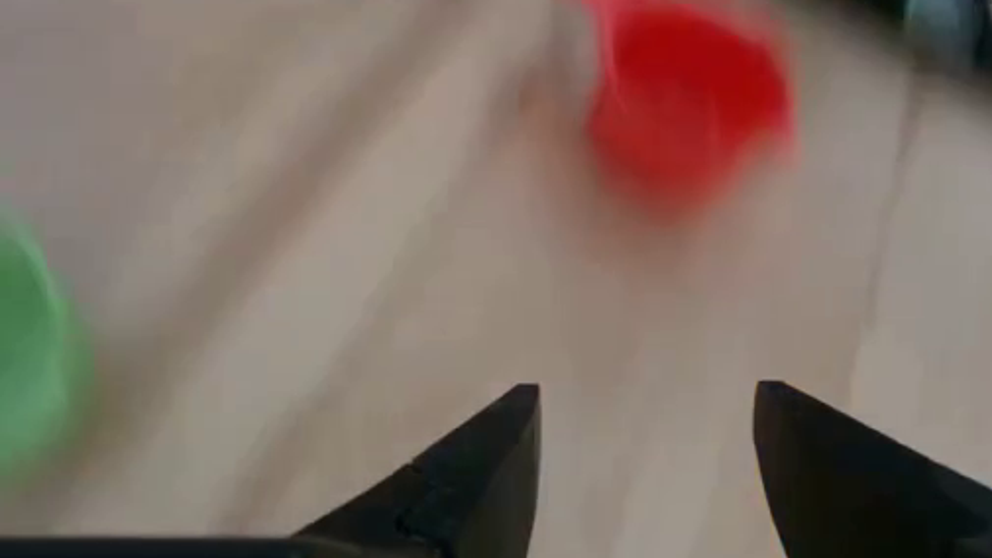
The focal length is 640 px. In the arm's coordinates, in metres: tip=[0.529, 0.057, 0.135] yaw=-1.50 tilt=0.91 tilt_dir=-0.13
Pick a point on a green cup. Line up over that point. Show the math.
Green cup: pixel (20, 342)
Going straight down, the gripper lands at: (515, 536)
Offset right in the picture ≈ -0.164 m
Offset up in the picture ≈ 0.049 m
Picture right, in the arm's axes = (cos(yaw), sin(yaw)) = (cos(-1.50), sin(-1.50)) = (0.071, -0.997)
Picture up, in the arm's axes = (-sin(yaw), cos(yaw)) = (0.997, 0.071)
Move = offset right × picture right + offset up × picture up = -0.164 × (0.071, -0.997) + 0.049 × (0.997, 0.071) = (0.037, 0.167) m
New position = tip + move = (0.529, 0.057) + (0.037, 0.167) = (0.566, 0.224) m
Distance to move = √(0.037² + 0.167²) = 0.171 m
Lined up already (within 0.02 m)? 0.171 ≥ 0.02, so no
